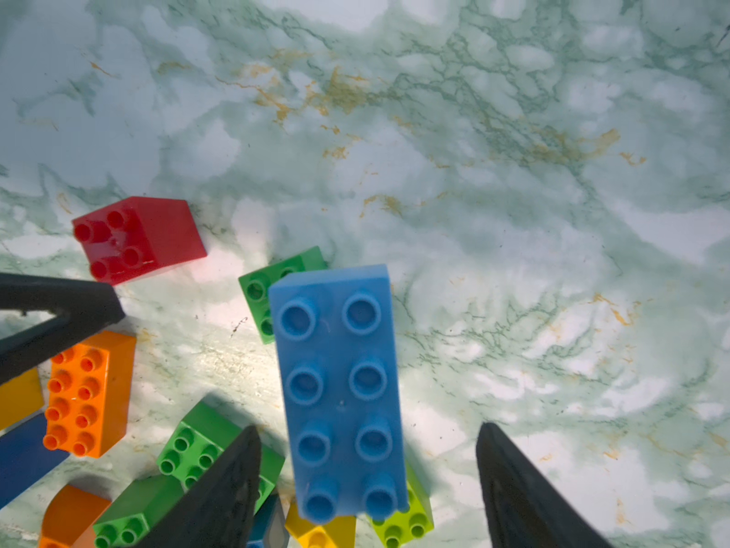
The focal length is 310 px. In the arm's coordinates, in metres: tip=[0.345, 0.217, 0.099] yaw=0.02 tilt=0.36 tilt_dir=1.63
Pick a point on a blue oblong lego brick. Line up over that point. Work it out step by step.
Blue oblong lego brick: pixel (337, 389)
Where the gripper would land: (362, 442)
Gap right in the image ~ -0.007 m
Gap up in the image ~ 0.022 m
Image right, in the arm's axes = (cos(yaw), sin(yaw)) = (cos(0.02), sin(0.02)) = (1.000, 0.020)
Image up, in the arm's axes = (-sin(yaw), cos(yaw)) = (-0.020, 1.000)
Move = gap right * image right + gap up * image up = -0.007 * (1.000, 0.020) + 0.022 * (-0.020, 1.000) = (-0.007, 0.022) m
New position = tip + move = (0.345, 0.217) + (-0.007, 0.022) = (0.338, 0.239) m
Distance to move = sqrt((-0.007)**2 + 0.022**2) = 0.023 m
Already lined up (within 0.02 m)? 0.023 >= 0.02, so no
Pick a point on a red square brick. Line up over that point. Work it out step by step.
Red square brick: pixel (133, 238)
Where the gripper would land: (362, 442)
Gap right in the image ~ -0.105 m
Gap up in the image ~ 0.058 m
Image right, in the arm's axes = (cos(yaw), sin(yaw)) = (cos(0.02), sin(0.02)) = (1.000, 0.020)
Image up, in the arm's axes = (-sin(yaw), cos(yaw)) = (-0.020, 1.000)
Move = gap right * image right + gap up * image up = -0.105 * (1.000, 0.020) + 0.058 * (-0.020, 1.000) = (-0.106, 0.056) m
New position = tip + move = (0.345, 0.217) + (-0.106, 0.056) = (0.239, 0.273) m
Distance to move = sqrt((-0.106)**2 + 0.056**2) = 0.120 m
Already lined up (within 0.02 m)? 0.120 >= 0.02, so no
